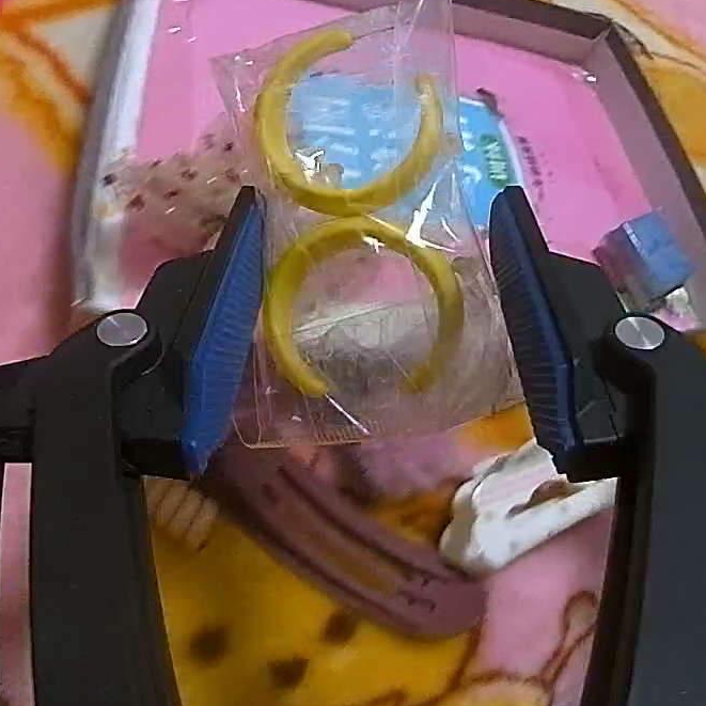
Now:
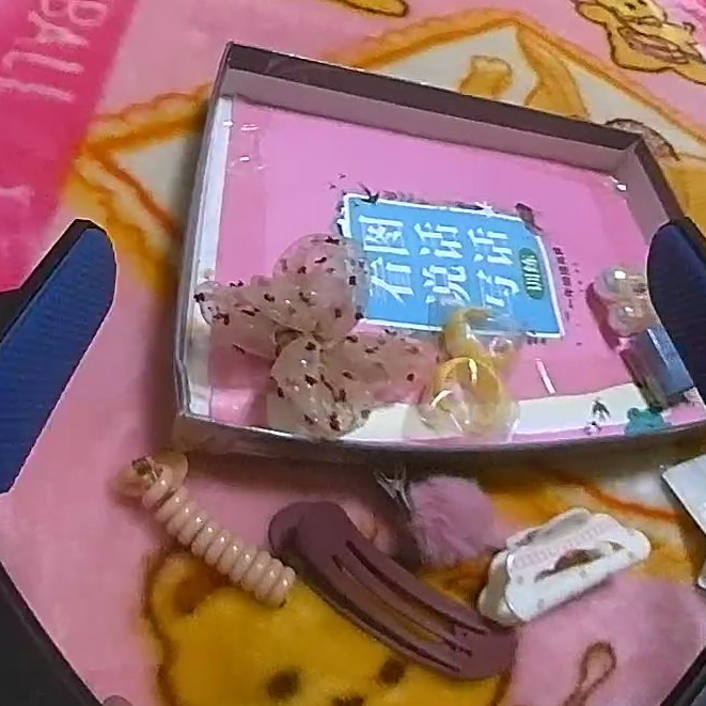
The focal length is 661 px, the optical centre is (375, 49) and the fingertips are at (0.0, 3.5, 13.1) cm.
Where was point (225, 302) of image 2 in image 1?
[140, 183]
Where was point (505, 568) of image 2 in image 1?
[471, 502]
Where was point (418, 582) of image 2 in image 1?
[367, 519]
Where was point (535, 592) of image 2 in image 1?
[507, 531]
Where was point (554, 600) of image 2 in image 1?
[530, 541]
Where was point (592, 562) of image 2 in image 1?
[573, 495]
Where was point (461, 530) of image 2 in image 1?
[417, 455]
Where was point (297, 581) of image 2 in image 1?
[220, 517]
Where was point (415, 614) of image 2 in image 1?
[364, 558]
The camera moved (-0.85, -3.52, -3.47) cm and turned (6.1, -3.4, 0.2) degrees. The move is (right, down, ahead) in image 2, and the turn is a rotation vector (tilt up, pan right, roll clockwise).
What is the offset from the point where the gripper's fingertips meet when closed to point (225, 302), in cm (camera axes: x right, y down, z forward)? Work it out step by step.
In image 1: (140, 183)
Lens distortion: too large to triangulate
Depth by eye ≈ 23.4 cm
Right of the camera ≈ -5.7 cm
Down from the camera ≈ 9.6 cm
From the fingertips = (right, down, depth) - fingertips = (-5.7, 9.6, 23.4) - (0.0, 3.5, 13.1) = (-5.7, 6.1, 10.3) cm
Is that point where the fingertips would close? no
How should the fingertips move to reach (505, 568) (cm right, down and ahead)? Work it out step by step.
In image 1: (471, 502)
Lens distortion: too large to triangulate
Depth by eye ≈ 19.2 cm
Right of the camera ≈ 5.0 cm
Down from the camera ≈ 20.0 cm
From the fingertips = (right, down, depth) - fingertips = (5.0, 20.0, 19.2) - (0.0, 3.5, 13.1) = (5.0, 16.5, 6.1) cm
Is that point where the fingertips would close? no
